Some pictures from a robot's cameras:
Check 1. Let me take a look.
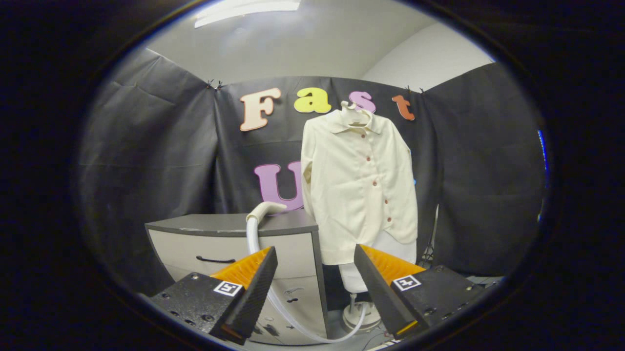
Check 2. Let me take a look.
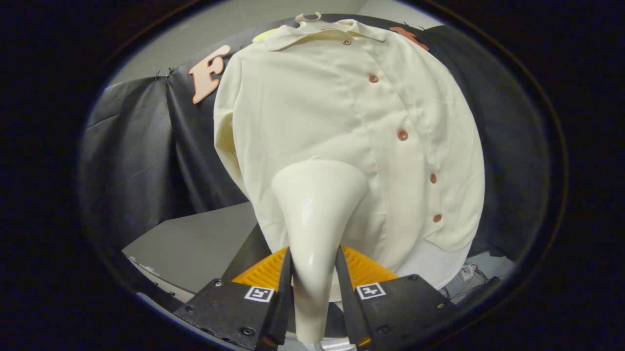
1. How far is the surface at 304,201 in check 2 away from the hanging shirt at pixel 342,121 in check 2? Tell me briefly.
My estimate is 5 inches.
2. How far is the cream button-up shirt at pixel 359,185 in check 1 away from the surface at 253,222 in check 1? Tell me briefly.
Estimated: 14 inches.
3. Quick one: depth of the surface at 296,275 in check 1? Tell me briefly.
Close to 13 inches.
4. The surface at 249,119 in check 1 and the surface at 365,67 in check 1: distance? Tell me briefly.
They're about 92 inches apart.
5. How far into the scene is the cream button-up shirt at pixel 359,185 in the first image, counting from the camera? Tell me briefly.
Its depth is about 20 inches.
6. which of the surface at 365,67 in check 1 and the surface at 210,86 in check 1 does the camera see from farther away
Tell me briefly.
The surface at 365,67 in check 1 is further.
